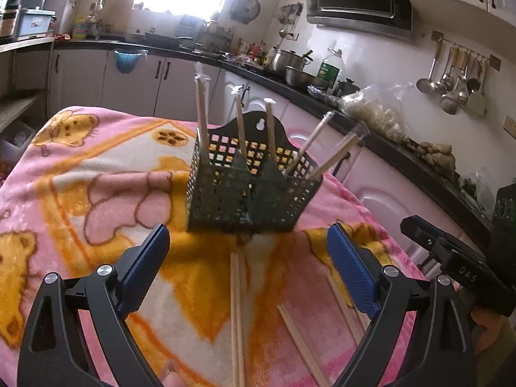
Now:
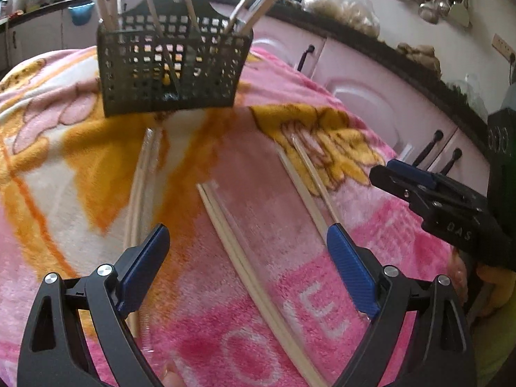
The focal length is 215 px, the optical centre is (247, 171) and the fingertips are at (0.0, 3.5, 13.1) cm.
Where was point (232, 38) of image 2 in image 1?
[306, 182]
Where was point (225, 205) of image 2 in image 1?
[296, 319]
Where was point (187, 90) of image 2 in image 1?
[261, 218]
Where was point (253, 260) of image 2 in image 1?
[314, 353]
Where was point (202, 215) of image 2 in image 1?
[282, 327]
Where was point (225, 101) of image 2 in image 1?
[287, 226]
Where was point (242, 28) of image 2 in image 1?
[315, 172]
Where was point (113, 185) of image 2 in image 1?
[212, 303]
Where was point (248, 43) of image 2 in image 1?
[317, 184]
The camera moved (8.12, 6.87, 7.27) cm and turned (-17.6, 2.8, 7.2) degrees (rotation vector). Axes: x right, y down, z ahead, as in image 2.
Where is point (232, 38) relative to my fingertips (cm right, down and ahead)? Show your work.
Same point in image 1: (306, 182)
Lens distortion: too large to triangulate
Estimated depth ~ 21.1 cm
Right of the camera ~ -1.6 cm
Down from the camera ~ -15.2 cm
Offset = (right, down, depth) - fingertips = (-1.6, -15.2, 21.1) - (0.0, 3.5, 13.1) = (-1.6, -18.7, 8.0) cm
Would the fingertips close on that exact spot? no
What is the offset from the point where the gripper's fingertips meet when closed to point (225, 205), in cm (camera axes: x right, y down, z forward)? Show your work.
Same point in image 1: (296, 319)
Lens distortion: too large to triangulate
Estimated depth ~ 17.6 cm
Right of the camera = (x - centre x) * depth / focal length = (225 - 247) * 17.6 / 215 = -1.8 cm
Down from the camera = (y - centre y) * depth / focal length = (205 - 171) * 17.6 / 215 = 2.8 cm
Offset = (right, down, depth) - fingertips = (-1.8, 2.8, 17.6) - (0.0, 3.5, 13.1) = (-1.8, -0.7, 4.5) cm
Would the fingertips close on that exact spot? no
